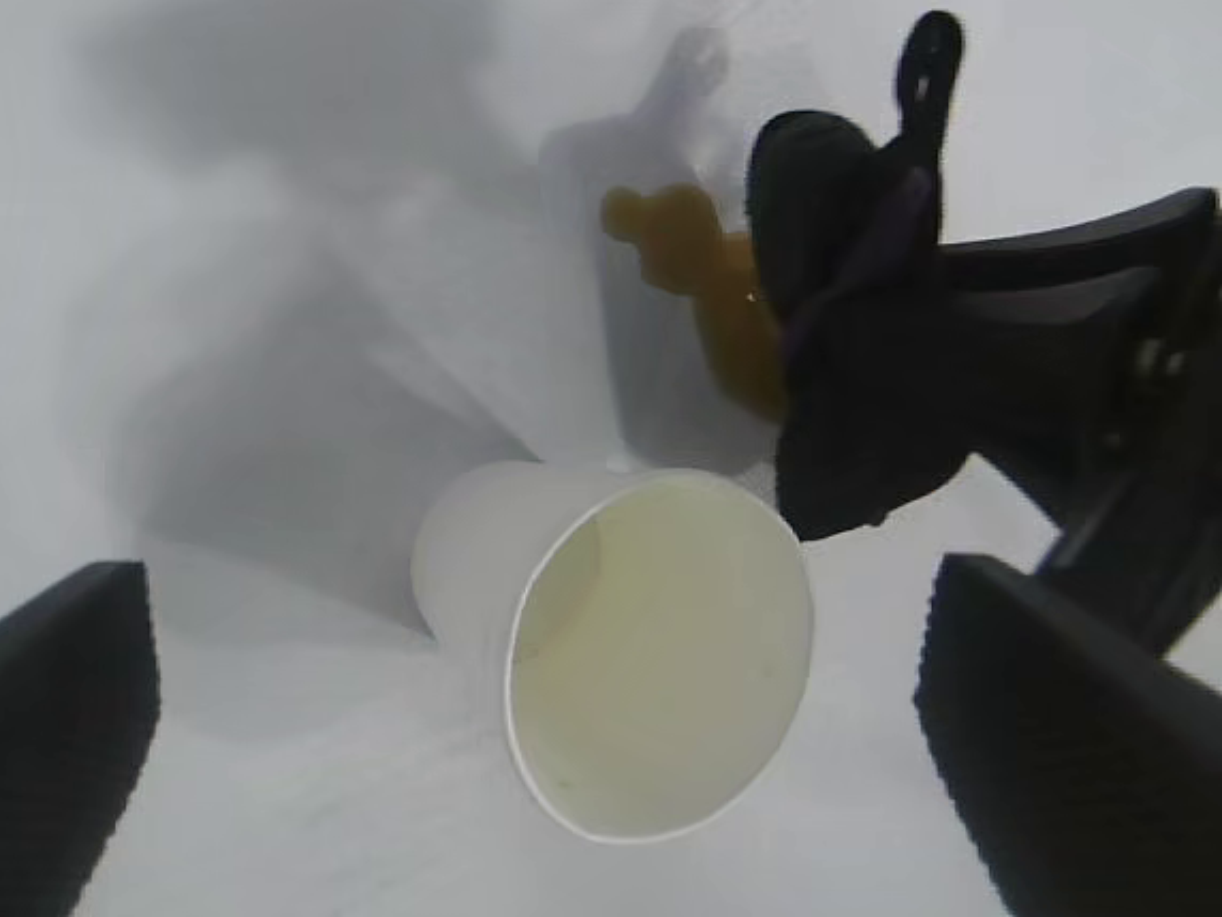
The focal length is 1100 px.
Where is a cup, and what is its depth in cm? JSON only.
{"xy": [627, 616], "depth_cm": 26.7}
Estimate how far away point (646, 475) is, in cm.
21.2
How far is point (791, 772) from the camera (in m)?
0.317
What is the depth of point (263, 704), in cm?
24.8
